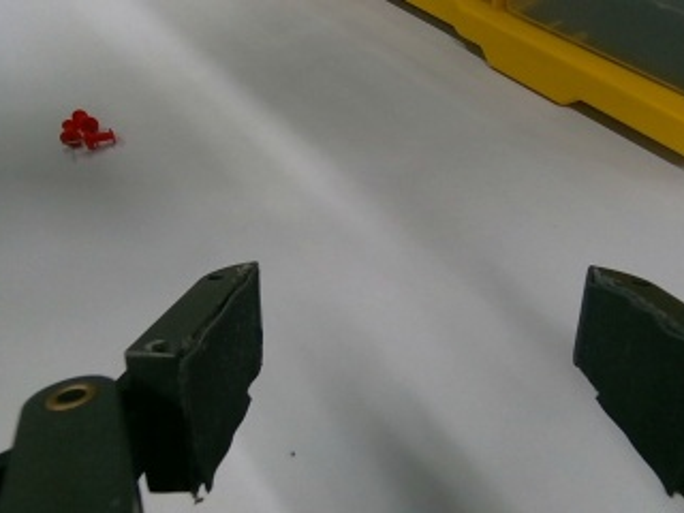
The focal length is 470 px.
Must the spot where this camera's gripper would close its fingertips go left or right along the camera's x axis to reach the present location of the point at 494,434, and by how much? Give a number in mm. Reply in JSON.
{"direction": "right", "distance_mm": 31}

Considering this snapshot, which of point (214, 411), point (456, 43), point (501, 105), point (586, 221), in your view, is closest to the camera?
point (214, 411)

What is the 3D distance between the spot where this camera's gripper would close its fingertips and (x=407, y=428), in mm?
59

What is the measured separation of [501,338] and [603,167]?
4.04 inches

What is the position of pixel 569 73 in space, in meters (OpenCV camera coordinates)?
(0.111, -0.089, 0.219)

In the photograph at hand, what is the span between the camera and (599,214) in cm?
18.7

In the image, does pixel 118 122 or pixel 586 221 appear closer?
pixel 586 221

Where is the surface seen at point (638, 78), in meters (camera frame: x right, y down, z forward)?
(0.136, -0.082, 0.203)

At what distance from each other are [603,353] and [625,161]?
0.508ft

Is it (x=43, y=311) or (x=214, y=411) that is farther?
(x=43, y=311)

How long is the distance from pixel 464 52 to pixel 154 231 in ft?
0.641

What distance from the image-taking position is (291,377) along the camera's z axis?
0.160 metres

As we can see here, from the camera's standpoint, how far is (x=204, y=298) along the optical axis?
0.084m

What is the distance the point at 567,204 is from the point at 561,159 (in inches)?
1.09

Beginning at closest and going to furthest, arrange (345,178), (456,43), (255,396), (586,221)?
(255,396) → (586,221) → (345,178) → (456,43)

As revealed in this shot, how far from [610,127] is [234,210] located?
18.4cm

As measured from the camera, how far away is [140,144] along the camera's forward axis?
0.242m

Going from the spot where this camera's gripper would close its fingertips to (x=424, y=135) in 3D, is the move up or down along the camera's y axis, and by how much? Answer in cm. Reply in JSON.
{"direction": "up", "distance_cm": 6.6}

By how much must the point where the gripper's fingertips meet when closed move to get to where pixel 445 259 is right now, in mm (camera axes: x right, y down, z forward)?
(24, -5, 70)

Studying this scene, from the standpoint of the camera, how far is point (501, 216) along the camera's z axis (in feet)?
0.628

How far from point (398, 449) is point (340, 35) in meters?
0.245

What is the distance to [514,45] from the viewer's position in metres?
0.237

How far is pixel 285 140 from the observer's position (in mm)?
233

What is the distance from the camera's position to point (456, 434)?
0.142 m

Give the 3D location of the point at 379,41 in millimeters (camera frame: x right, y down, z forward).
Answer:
(23, -130, 279)

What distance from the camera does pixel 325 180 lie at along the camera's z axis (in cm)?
21.4
